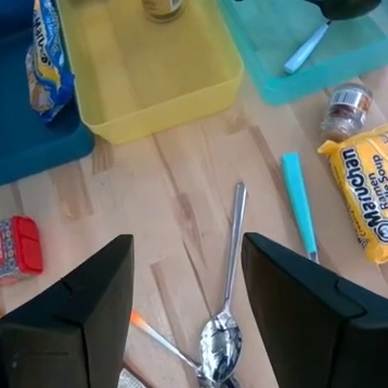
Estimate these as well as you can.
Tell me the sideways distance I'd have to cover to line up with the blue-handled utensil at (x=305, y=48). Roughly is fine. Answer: 7 in to the right
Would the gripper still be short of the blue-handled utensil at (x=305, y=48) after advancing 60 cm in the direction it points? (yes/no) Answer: no
